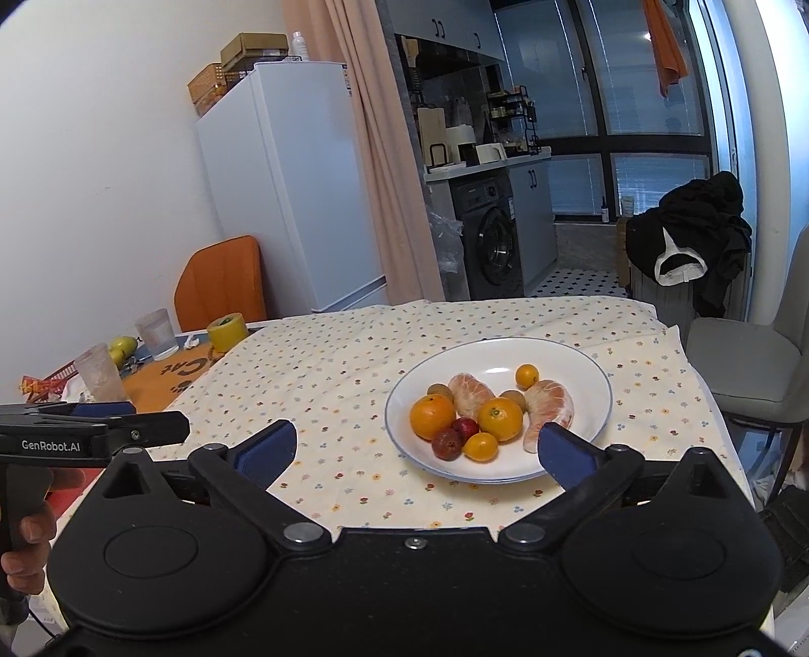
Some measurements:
Comparing the fruit at pixel (491, 412) and the pears at pixel (123, 345), the more distant object is the pears.
The real-world width of the fruit at pixel (491, 412) is close to 4.2 centimeters.
The distance between the camera and the white plate at pixel (582, 369) comes out to 34.3 centimeters.
